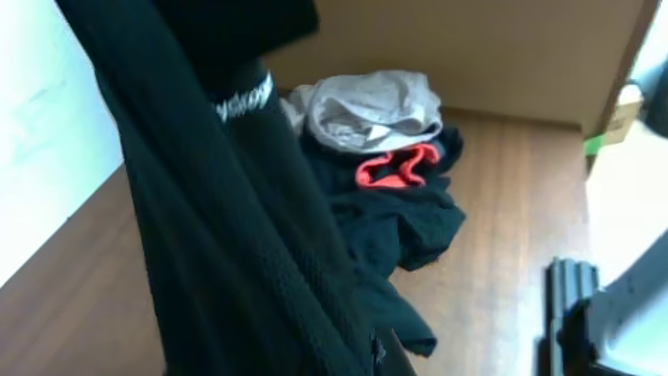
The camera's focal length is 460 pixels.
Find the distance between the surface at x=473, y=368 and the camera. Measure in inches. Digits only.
20.7
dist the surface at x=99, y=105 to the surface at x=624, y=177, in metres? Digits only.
1.683
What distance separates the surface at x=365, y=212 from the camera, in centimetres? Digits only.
64.5
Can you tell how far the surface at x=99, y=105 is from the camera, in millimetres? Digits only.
786
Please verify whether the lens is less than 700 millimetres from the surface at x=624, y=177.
No.
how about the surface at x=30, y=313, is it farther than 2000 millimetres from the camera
No.
